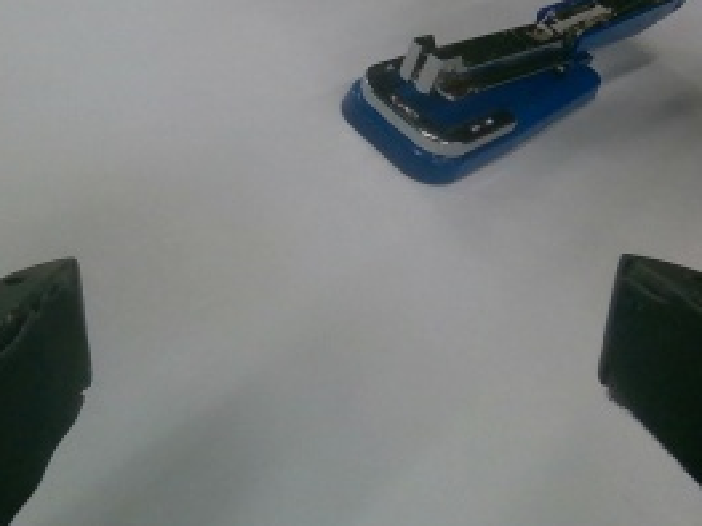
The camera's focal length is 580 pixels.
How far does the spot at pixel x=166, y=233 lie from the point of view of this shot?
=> 0.175 m
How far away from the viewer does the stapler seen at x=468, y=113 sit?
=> 0.229 m
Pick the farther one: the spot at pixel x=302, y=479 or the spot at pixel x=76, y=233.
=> the spot at pixel x=76, y=233
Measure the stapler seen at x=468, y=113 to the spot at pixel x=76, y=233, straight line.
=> 0.151 m
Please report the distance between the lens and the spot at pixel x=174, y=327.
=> 0.156 m
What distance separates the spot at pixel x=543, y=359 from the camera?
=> 0.186 m
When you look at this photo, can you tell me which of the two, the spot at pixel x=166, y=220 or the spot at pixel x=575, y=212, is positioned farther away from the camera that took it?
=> the spot at pixel x=575, y=212
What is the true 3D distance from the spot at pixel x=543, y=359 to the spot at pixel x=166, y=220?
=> 0.124 m
